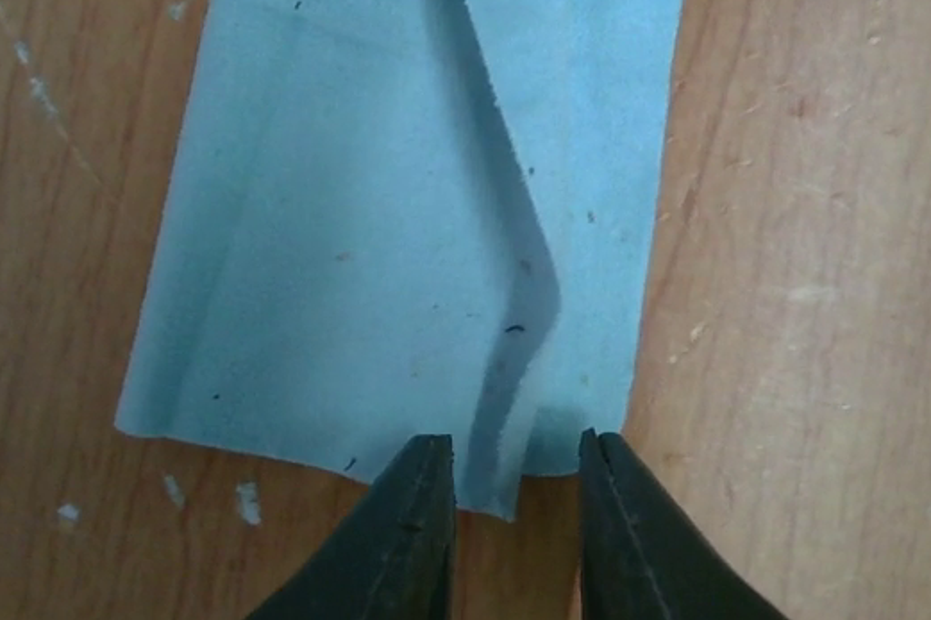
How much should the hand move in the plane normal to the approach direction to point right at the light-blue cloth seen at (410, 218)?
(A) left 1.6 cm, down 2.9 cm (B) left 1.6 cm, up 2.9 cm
B
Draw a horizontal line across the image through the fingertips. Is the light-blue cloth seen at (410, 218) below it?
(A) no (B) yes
A
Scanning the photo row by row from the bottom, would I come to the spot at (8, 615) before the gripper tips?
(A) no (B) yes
B
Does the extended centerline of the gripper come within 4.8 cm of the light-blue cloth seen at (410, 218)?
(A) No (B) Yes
B
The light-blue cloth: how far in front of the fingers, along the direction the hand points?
2.2 cm.
